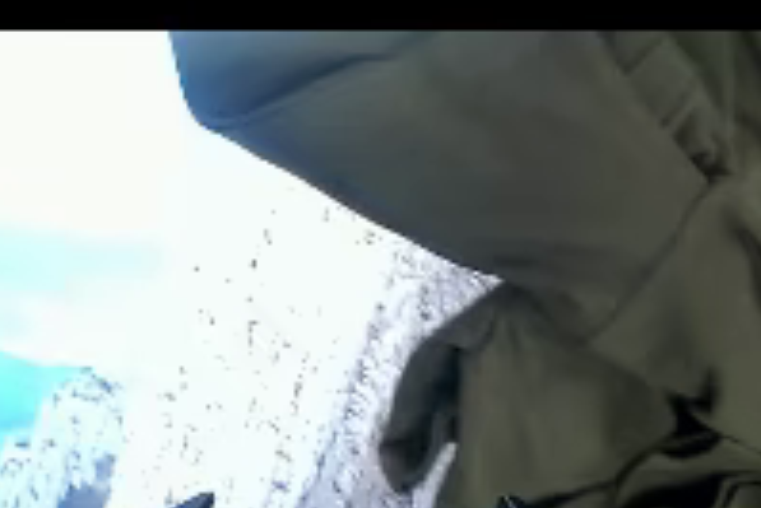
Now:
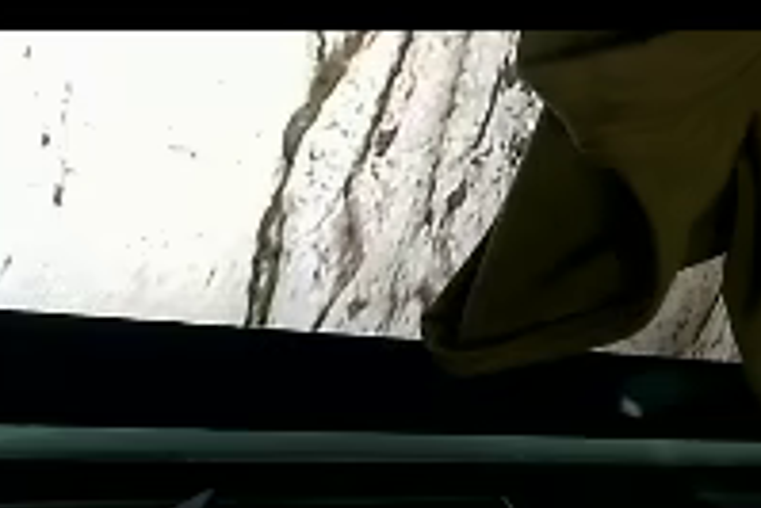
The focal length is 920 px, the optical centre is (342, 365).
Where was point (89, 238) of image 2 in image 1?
out of view
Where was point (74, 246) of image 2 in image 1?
out of view
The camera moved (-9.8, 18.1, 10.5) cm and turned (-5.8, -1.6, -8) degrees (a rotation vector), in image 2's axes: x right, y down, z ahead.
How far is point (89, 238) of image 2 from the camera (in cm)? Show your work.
In image 1: out of view, so can't triangulate
Depth by eye ≈ 27.4 cm
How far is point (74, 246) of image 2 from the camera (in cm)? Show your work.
In image 1: out of view, so can't triangulate
Depth by eye ≈ 27.4 cm
